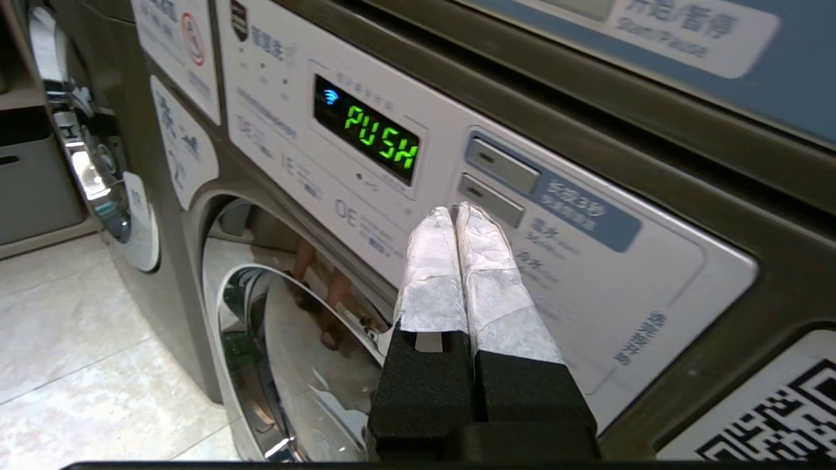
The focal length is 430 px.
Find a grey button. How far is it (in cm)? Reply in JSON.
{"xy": [512, 214], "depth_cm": 16.0}
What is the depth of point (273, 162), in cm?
26.5
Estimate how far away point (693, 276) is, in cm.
12.6
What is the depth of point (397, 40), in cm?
16.1
